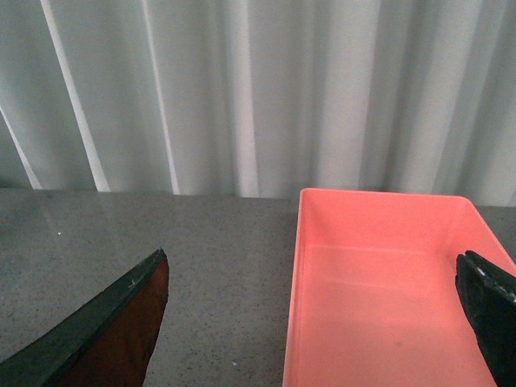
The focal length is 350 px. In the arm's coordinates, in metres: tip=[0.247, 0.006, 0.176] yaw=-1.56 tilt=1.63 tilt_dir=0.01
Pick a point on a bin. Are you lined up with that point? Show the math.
Bin: at (382, 290)
Spot straight below the gripper: below the picture
Offset right in the picture ≈ 0.129 m
Offset up in the picture ≈ 0.282 m
Picture right, in the arm's axes = (cos(yaw), sin(yaw)) = (cos(-1.56), sin(-1.56)) = (0.011, -1.000)
Picture up, in the arm's axes = (-sin(yaw), cos(yaw)) = (1.000, 0.011)
Move = offset right × picture right + offset up × picture up = 0.129 × (0.011, -1.000) + 0.282 × (1.000, 0.011) = (0.283, -0.126) m
Goal = tip + move = (0.247, 0.006) + (0.283, -0.126) = (0.530, -0.120) m
Length of the move = √(0.283² + (-0.126)²) = 0.310 m
Lined up (within 0.02 m)? 0.310 ≥ 0.02, so no
